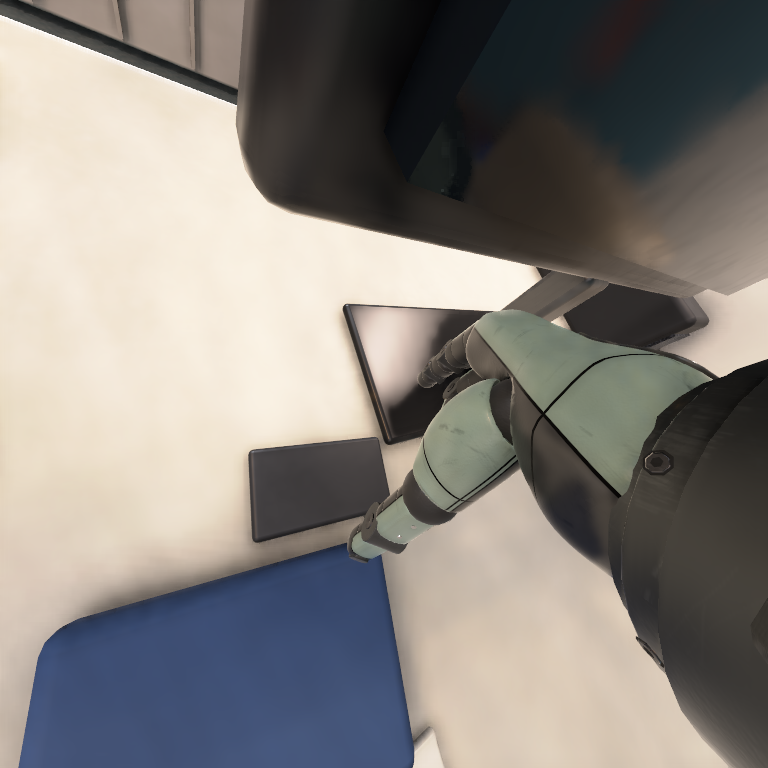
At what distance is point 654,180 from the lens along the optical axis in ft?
0.437

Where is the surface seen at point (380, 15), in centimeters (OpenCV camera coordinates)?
(-0.1, -9.6, 7.6)

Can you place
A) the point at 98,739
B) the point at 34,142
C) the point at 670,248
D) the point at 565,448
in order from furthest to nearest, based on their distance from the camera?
1. the point at 34,142
2. the point at 670,248
3. the point at 98,739
4. the point at 565,448

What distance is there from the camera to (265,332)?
1.105 ft

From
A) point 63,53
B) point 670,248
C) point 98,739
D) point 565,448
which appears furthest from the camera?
point 63,53

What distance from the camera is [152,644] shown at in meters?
0.178

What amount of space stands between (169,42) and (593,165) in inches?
88.63

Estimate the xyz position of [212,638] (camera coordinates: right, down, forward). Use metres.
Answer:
(-0.112, 0.166, 0.191)

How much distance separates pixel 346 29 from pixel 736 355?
91.1cm

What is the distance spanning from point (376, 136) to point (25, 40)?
570 mm

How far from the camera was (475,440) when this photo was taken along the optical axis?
86 millimetres

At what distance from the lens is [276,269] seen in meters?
0.381

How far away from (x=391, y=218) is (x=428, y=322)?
331mm

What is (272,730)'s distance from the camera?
18.8 cm

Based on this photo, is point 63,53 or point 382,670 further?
point 63,53

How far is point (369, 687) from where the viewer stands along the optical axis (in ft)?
0.724

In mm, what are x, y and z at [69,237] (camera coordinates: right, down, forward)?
(-299, -139, 279)

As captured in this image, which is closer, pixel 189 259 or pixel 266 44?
pixel 266 44

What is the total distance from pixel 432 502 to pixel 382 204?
4.92 inches

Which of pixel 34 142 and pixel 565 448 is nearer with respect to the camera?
pixel 565 448

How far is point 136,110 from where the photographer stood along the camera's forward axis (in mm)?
376

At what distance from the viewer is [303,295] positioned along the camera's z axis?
0.385 m

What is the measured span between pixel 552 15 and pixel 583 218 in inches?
3.78
